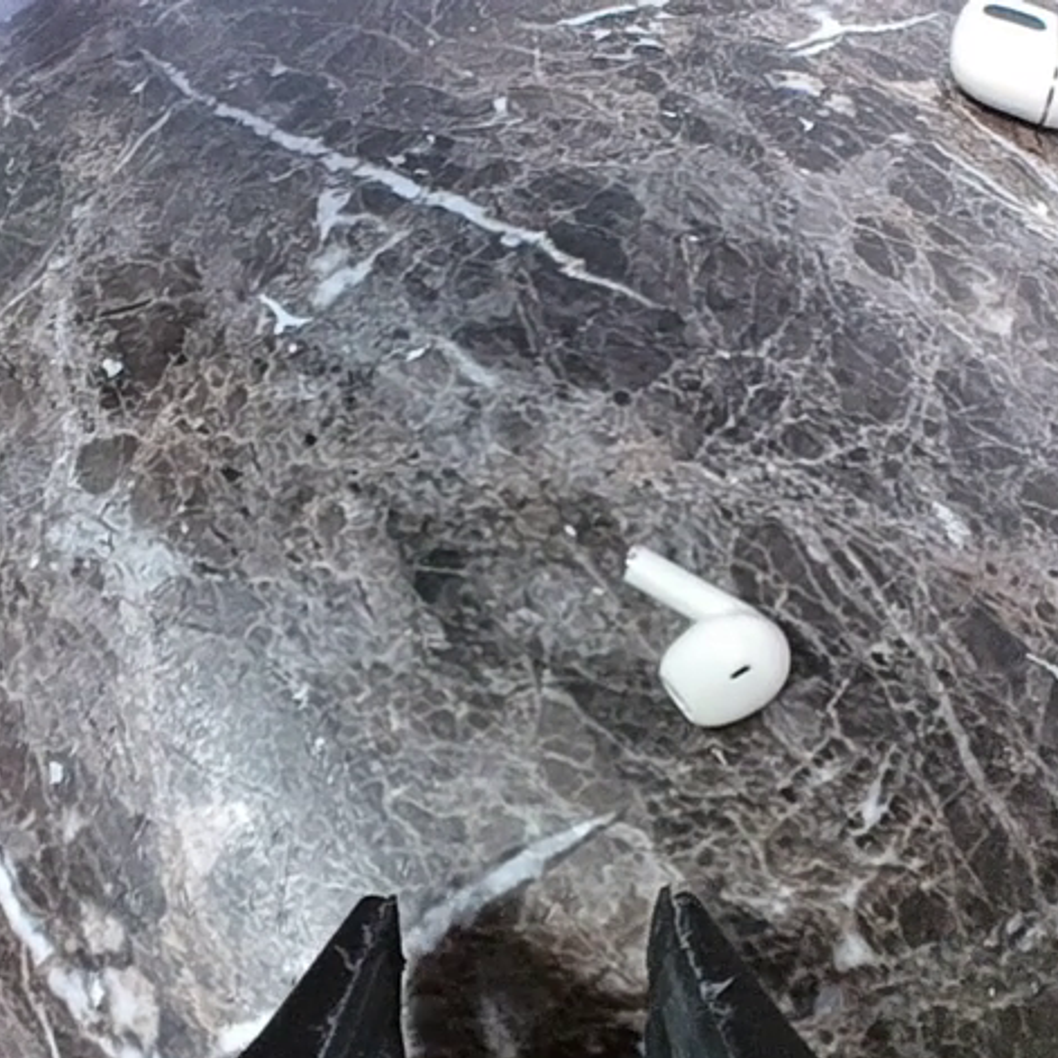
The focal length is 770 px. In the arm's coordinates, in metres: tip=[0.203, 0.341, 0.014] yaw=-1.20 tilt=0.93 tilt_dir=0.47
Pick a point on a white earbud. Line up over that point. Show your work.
White earbud: pixel (726, 668)
Where the gripper would land: (531, 930)
Gap right in the picture: about 0.028 m
Gap up in the picture: about 0.034 m
Picture right, in the arm's axes = (cos(yaw), sin(yaw)) = (cos(-1.20), sin(-1.20)) = (0.362, -0.932)
Picture up, in the arm's axes = (-sin(yaw), cos(yaw)) = (0.932, 0.362)
Move = gap right * picture right + gap up * picture up = 0.028 * (0.362, -0.932) + 0.034 * (0.932, 0.362) = (0.042, -0.014) m
New position = tip + move = (0.203, 0.341) + (0.042, -0.014) = (0.245, 0.327) m
Length of the move = sqrt(0.042^2 + (-0.014)^2) = 0.044 m
Lined up already (within 0.02 m)? 0.044 >= 0.02, so no
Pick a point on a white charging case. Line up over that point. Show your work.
White charging case: pixel (1025, 61)
Where the gripper would land: (531, 930)
Gap right in the picture: about 0.135 m
Gap up in the picture: about 0.181 m
Picture right, in the arm's axes = (cos(yaw), sin(yaw)) = (cos(-1.20), sin(-1.20)) = (0.362, -0.932)
Picture up, in the arm's axes = (-sin(yaw), cos(yaw)) = (0.932, 0.362)
Move = gap right * picture right + gap up * picture up = 0.135 * (0.362, -0.932) + 0.181 * (0.932, 0.362) = (0.218, -0.060) m
New position = tip + move = (0.203, 0.341) + (0.218, -0.060) = (0.421, 0.281) m
Length of the move = sqrt(0.218^2 + (-0.060)^2) = 0.226 m
Lined up already (within 0.02 m)? 0.226 >= 0.02, so no
